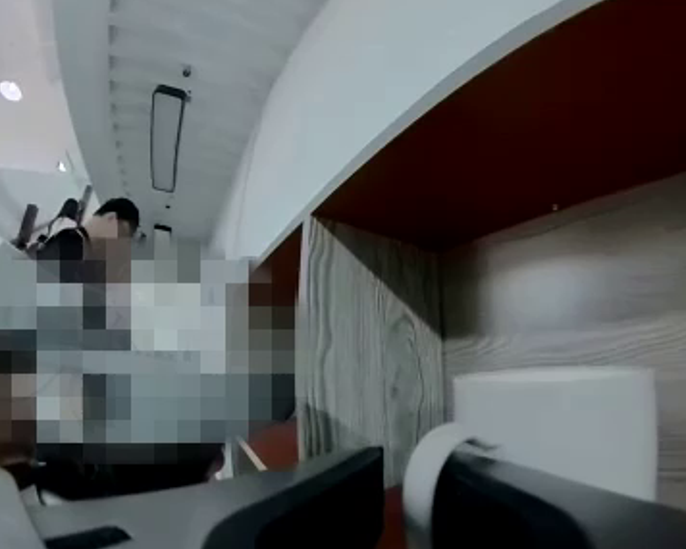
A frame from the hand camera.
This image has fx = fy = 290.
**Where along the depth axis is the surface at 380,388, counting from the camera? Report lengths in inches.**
8.2 in

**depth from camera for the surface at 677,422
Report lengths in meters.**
0.078 m

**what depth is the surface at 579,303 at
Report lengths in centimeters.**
14.8 cm

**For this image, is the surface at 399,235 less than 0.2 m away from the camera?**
No

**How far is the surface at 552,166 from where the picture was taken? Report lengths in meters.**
0.129 m

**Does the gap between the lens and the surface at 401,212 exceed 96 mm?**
Yes

